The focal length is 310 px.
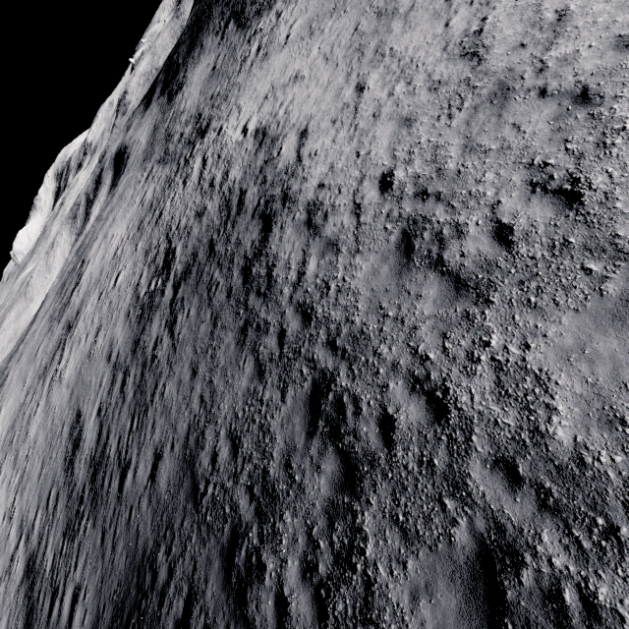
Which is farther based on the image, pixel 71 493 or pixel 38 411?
pixel 38 411

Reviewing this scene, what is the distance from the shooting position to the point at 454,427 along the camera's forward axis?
507 cm

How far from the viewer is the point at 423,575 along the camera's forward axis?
468cm

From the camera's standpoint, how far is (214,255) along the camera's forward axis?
14227 millimetres

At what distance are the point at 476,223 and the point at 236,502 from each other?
8.51 meters

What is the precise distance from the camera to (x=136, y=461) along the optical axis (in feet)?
42.0

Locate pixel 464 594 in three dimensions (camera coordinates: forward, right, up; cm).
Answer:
(427, 204, -380)

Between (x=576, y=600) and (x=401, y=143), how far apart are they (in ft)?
31.1

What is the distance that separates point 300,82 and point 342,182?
401 inches

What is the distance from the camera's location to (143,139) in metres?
54.5

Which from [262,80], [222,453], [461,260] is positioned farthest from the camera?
[262,80]

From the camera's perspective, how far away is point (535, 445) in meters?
4.29

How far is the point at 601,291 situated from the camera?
4.45m

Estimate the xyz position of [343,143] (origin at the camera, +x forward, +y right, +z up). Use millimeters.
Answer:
(10711, 987, 5807)

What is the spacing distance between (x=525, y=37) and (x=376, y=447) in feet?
32.3

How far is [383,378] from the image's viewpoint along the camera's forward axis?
625cm

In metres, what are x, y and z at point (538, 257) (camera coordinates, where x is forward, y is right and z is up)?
(5.19, 3.69, 0.95)

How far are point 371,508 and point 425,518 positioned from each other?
0.98m

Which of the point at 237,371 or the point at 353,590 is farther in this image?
the point at 237,371

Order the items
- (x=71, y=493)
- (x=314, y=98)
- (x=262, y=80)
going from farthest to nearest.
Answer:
(x=262, y=80)
(x=71, y=493)
(x=314, y=98)

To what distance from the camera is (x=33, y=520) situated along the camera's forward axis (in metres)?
19.5

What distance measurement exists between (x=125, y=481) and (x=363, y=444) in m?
11.9

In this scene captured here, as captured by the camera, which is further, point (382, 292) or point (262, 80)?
point (262, 80)
